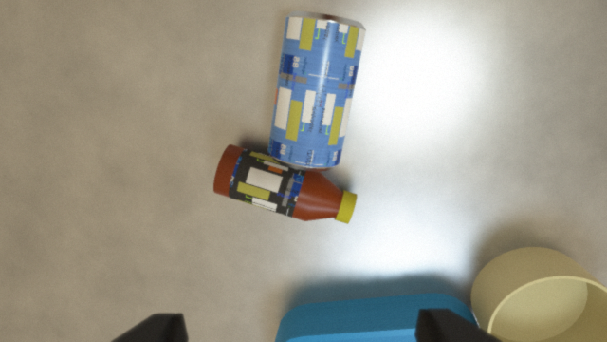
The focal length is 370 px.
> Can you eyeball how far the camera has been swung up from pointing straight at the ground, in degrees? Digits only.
18
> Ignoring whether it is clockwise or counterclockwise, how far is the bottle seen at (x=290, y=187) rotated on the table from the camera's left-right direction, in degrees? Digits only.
16
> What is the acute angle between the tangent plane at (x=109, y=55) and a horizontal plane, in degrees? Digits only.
0
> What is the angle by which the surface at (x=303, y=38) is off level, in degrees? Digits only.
24
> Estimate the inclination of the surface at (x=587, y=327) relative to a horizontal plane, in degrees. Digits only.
88
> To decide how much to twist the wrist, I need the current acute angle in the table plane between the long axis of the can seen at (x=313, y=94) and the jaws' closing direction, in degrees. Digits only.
80
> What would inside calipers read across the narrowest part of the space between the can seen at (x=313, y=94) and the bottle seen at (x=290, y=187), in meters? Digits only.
0.006
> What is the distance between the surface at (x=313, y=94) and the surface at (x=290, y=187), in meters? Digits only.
0.089
